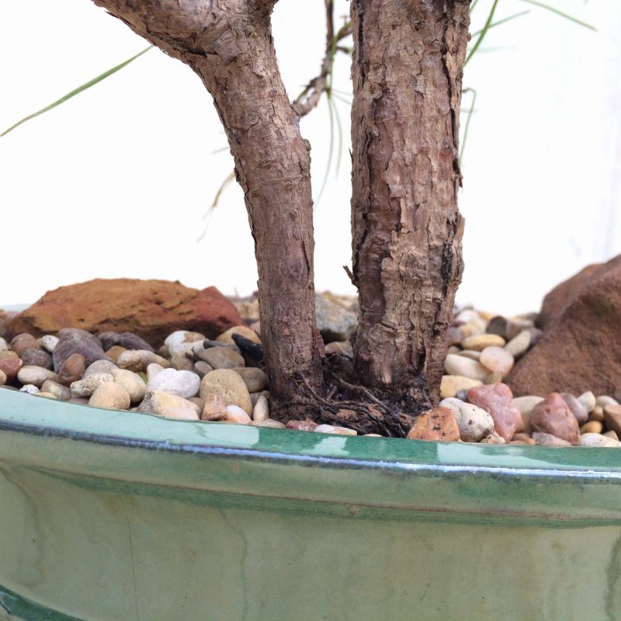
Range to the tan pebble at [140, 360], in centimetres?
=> ~38.4 centimetres
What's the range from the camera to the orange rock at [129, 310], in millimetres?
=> ~423 millimetres
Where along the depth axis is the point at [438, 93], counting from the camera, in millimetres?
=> ~326 millimetres
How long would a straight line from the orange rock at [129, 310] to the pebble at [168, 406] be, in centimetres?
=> ~9.7 centimetres
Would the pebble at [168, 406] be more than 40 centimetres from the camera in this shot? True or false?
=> false
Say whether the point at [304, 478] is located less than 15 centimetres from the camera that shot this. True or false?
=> false
